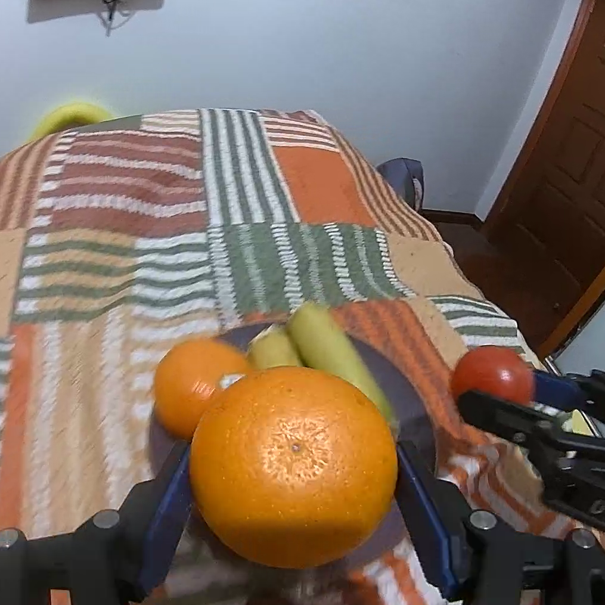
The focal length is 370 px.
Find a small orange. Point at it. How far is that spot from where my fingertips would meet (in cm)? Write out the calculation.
Where the fingertips would meet: at (296, 448), depth ≈ 13.1 cm
Small orange: at (191, 373), depth ≈ 20.3 cm
Forward = object depth - fingertip depth = 20.3 - 13.1 = 7.2 cm
Right of the fingertips ≈ -6.0 cm
Down from the fingertips ≈ -2.3 cm
Distance = √(forward² + right² + down²) = √(7.2² + (-6.0)² + (-2.3)²) = 9.7 cm
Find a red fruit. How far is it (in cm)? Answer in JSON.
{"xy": [496, 370], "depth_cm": 15.9}
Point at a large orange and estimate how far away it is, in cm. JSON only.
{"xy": [294, 467], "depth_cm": 9.2}
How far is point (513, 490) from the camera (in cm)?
24.9
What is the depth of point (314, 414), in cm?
10.1
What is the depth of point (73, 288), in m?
0.286
